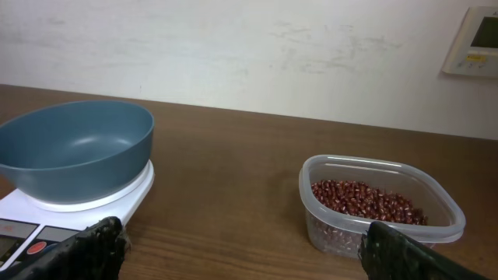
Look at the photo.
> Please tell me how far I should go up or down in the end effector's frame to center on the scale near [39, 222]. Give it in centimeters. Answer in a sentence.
The TCP, moving up or down in the tool frame to center on the scale near [39, 222], needs to go 12.4 cm down.
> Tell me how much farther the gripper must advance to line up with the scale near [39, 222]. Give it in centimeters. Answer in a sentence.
For the fingertips to be even with the scale near [39, 222], the arm must advance 13.6 cm.
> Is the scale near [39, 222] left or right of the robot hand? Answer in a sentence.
Horizontally, the scale near [39, 222] is offset from the gripper to the left.
